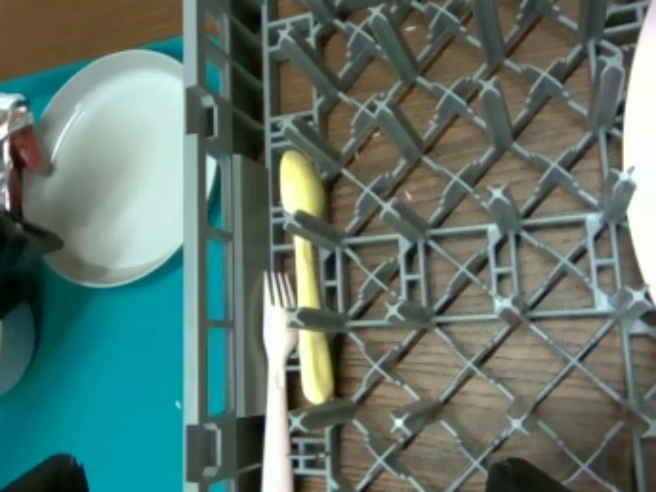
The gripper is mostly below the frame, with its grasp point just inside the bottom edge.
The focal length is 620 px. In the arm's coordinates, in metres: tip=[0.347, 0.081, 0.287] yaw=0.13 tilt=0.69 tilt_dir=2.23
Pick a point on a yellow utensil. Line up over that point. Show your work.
Yellow utensil: at (306, 285)
Going straight down, the gripper lands at: (479, 392)
Error right in the picture ≈ -0.097 m
Error up in the picture ≈ 0.064 m
Picture right, in the arm's axes = (cos(yaw), sin(yaw)) = (cos(0.13), sin(0.13)) = (0.992, 0.130)
Picture up, in the arm's axes = (-sin(yaw), cos(yaw)) = (-0.130, 0.992)
Move = error right × picture right + error up × picture up = -0.097 × (0.992, 0.130) + 0.064 × (-0.130, 0.992) = (-0.105, 0.051) m
Target = tip + move = (0.347, 0.081) + (-0.105, 0.051) = (0.242, 0.132) m
Distance to move = √((-0.105)² + 0.051²) = 0.117 m
Lined up before moving (within 0.02 m)? 0.117 ≥ 0.02, so no
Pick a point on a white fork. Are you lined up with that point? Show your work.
White fork: at (275, 397)
Going straight down, the gripper lands at: (479, 392)
Error right in the picture ≈ -0.118 m
Error up in the picture ≈ -0.005 m
Picture right, in the arm's axes = (cos(yaw), sin(yaw)) = (cos(0.13), sin(0.13)) = (0.992, 0.130)
Picture up, in the arm's axes = (-sin(yaw), cos(yaw)) = (-0.130, 0.992)
Move = error right × picture right + error up × picture up = -0.118 × (0.992, 0.130) + (-0.005) × (-0.130, 0.992) = (-0.116, -0.020) m
Target = tip + move = (0.347, 0.081) + (-0.116, -0.020) = (0.231, 0.061) m
Distance to move = √((-0.116)² + (-0.020)²) = 0.118 m
Lined up (within 0.02 m)? 0.118 ≥ 0.02, so no
